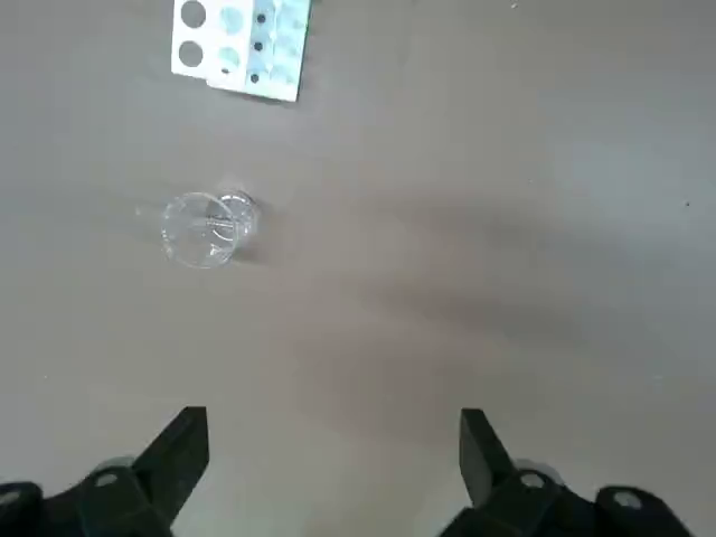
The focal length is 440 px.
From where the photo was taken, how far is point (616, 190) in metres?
0.501

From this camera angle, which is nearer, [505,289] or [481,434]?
[481,434]

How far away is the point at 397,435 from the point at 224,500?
280 mm

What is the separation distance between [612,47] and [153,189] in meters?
0.542

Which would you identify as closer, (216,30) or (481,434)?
(481,434)

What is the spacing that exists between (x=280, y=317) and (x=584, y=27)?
1.566 ft

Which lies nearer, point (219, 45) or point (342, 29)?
point (219, 45)

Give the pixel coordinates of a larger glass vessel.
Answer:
(203,229)

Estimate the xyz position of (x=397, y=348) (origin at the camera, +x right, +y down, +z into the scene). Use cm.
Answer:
(4.9, 9.6, 56.3)

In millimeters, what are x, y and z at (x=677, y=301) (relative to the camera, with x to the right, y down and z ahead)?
(393, 33, 533)

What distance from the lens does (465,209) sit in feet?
1.685

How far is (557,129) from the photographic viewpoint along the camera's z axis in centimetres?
48.6

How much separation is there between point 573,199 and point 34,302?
694mm

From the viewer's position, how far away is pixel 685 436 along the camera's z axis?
0.581 meters

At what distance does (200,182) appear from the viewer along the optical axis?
1.698 ft

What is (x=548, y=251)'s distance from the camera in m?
0.523

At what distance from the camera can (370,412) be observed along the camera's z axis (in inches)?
23.21

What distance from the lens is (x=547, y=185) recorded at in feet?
1.648
